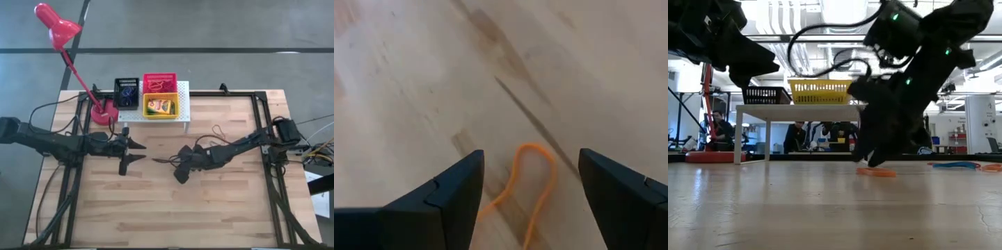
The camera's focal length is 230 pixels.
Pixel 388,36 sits 17 cm from the camera.
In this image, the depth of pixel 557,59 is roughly 13 cm.
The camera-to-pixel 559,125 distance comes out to 12 cm.
